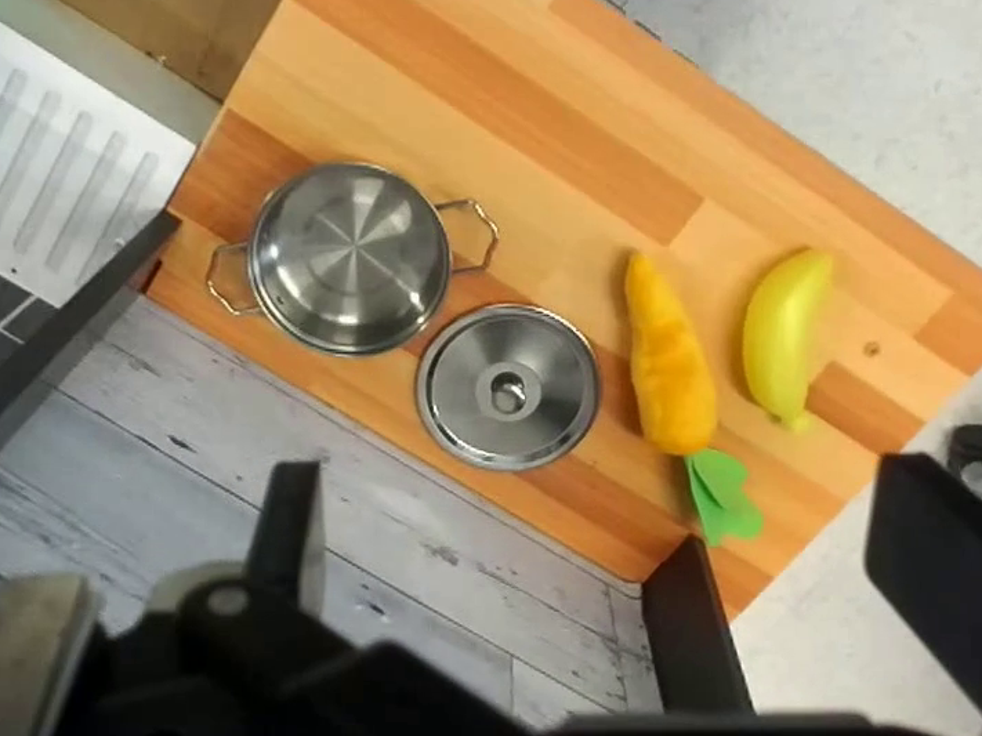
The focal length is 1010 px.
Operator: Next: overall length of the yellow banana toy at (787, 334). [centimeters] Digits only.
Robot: 8.5
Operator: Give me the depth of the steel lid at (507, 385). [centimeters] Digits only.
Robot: 54.1
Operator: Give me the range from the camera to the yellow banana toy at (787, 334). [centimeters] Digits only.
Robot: 49.8
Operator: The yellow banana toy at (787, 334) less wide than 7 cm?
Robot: Yes.
